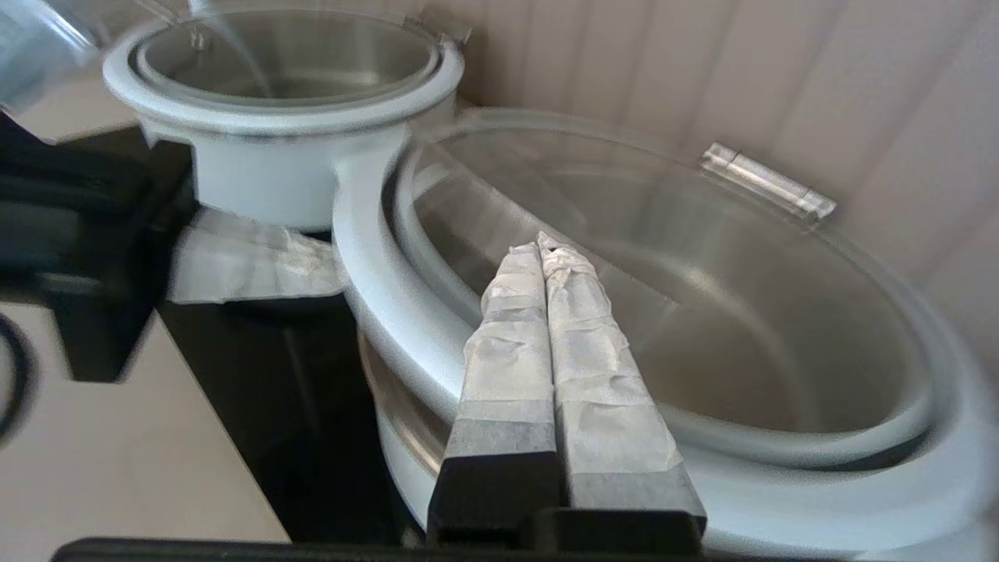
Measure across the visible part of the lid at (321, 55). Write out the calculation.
True size ≈ 28.0 cm
Edge pixels: (133, 64), (437, 51)
Apparent size = √((437 − 133)² + (64 − 51)²) = 304 px
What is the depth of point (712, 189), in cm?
39.7
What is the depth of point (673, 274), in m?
0.40
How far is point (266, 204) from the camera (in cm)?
46.1
